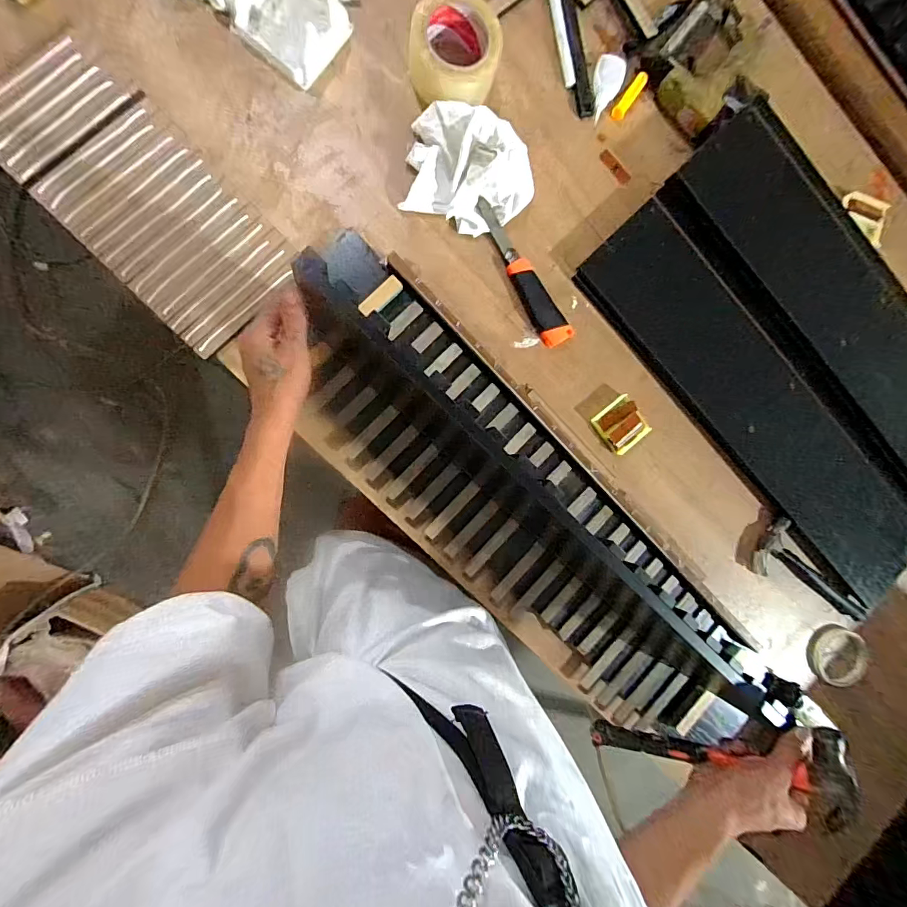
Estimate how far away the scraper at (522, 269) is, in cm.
60.8
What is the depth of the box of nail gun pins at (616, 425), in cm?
63.7
